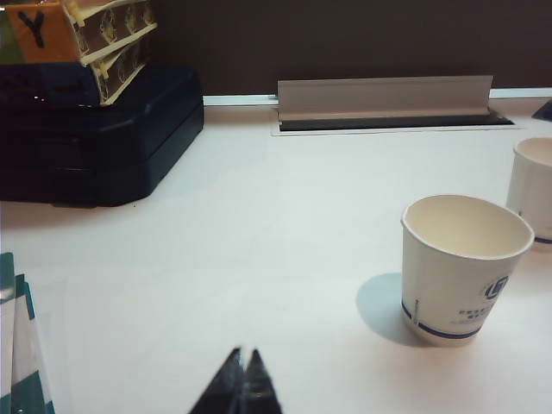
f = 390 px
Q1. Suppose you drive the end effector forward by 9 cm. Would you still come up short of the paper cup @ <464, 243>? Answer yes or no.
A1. yes

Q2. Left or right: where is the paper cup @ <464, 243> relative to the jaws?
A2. right

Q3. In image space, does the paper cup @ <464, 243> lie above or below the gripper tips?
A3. above

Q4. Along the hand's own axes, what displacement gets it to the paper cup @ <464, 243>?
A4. right by 13.7 cm / down by 7.9 cm / forward by 17.0 cm

